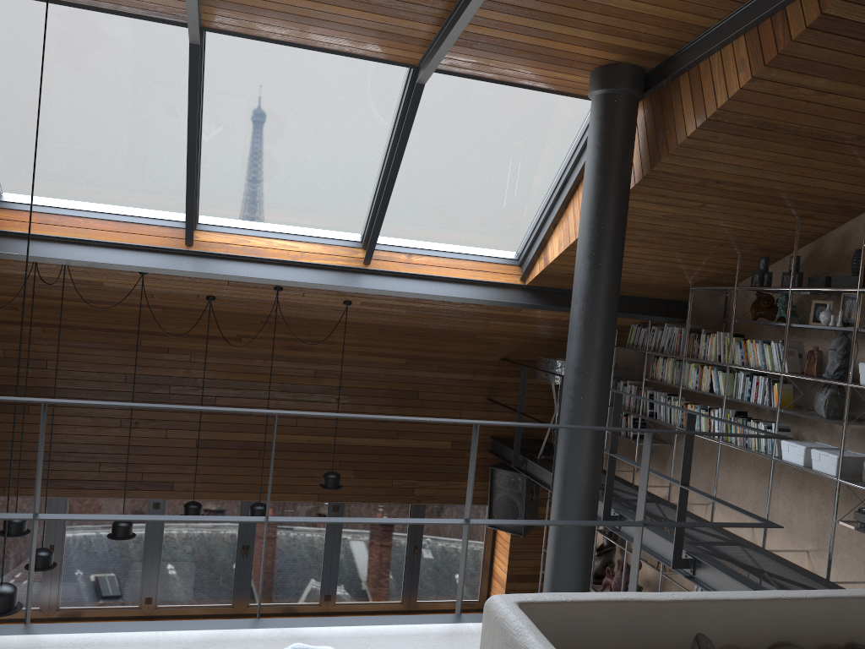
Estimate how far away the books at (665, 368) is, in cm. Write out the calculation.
Opposite edges: (651, 366), (681, 372)
Actual size ≈ 26.6 cm
Size in pixels = √((681 − 651)² + (372 − 366)²) = 31 px
Focal length ≈ 750 px
Distance from the camera = focal length × actual size ÷ size in pixels = 750 × 26.6 ÷ 31 = 643.5 cm
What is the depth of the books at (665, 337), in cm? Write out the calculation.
Opposite edges: (667, 325), (663, 352)
Actual size ≈ 24.7 cm
Size in pixels = √((667 − 663)² + (352 − 325)²) = 27 px
Distance from the camera = focal length × actual size ÷ size in pixels = 750 × 24.7 ÷ 27 = 686.1 cm
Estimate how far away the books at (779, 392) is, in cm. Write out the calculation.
Opposite edges: (781, 381), (781, 408)
Actual size ≈ 19.0 cm
Size in pixels = 408 − 381 = 27 px
Distance from the camera = focal length × actual size ÷ size in pixels = 750 × 19.0 ÷ 27 = 527.8 cm
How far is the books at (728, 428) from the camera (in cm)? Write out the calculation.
Opposite edges: (730, 408), (730, 442)
Actual size ≈ 25.6 cm
Size in pixels = 442 − 408 = 34 px
Distance from the camera = focal length × actual size ÷ size in pixels = 750 × 25.6 ÷ 34 = 564.7 cm
